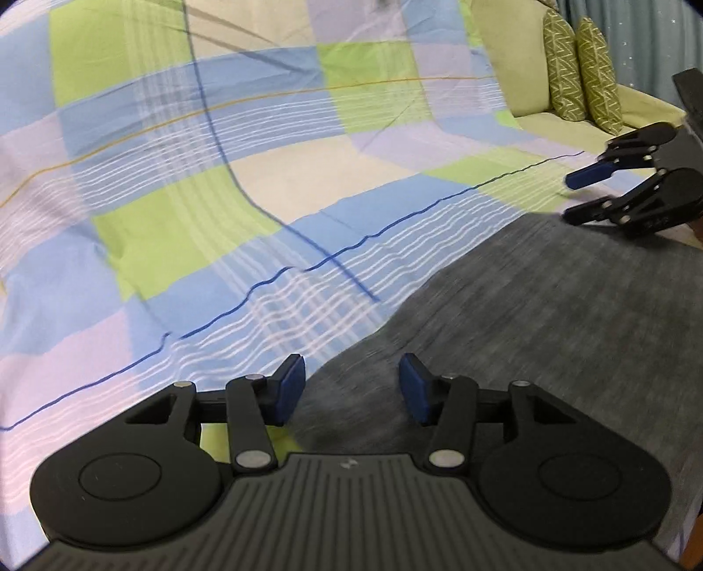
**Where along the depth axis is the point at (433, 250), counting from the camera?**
Judging by eye, the point at (433, 250) is 240 millimetres from the camera.

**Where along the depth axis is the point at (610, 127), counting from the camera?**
Judging by eye, the point at (610, 127) is 618 millimetres from the camera.

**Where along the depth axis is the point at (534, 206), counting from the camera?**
Judging by eye, the point at (534, 206) is 276 millimetres from the camera.

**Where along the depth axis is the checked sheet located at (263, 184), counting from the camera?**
Judging by eye, the checked sheet located at (263, 184) is 348 millimetres from the camera.

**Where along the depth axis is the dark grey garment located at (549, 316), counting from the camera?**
Judging by eye, the dark grey garment located at (549, 316) is 154 millimetres from the camera.

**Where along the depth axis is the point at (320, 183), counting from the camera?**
Judging by eye, the point at (320, 183) is 346 millimetres from the camera.

